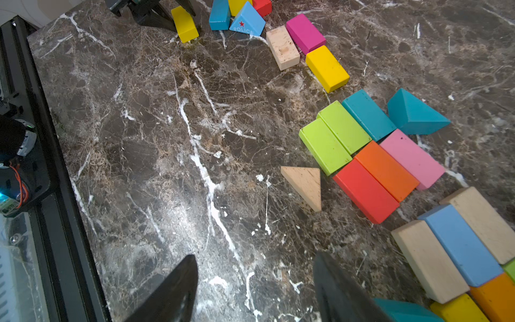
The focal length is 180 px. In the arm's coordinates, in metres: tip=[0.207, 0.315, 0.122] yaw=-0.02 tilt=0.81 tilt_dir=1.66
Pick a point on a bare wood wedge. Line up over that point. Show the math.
Bare wood wedge: at (305, 185)
Where the gripper would land: (267, 244)
Error right in the picture: about 0.041 m
Error up in the picture: about 0.055 m
Picture right, in the arm's axes = (cos(yaw), sin(yaw)) = (cos(-0.02), sin(-0.02)) = (1.000, -0.020)
Picture up, in the arm's axes = (-sin(yaw), cos(yaw)) = (0.020, 1.000)
Move = error right * picture right + error up * picture up = 0.041 * (1.000, -0.020) + 0.055 * (0.020, 1.000) = (0.042, 0.054) m
New position = tip + move = (0.207, 0.315) + (0.042, 0.054) = (0.249, 0.369) m
Distance to move = sqrt(0.042^2 + 0.054^2) = 0.068 m
Lined up already (within 0.02 m)? 0.068 >= 0.02, so no
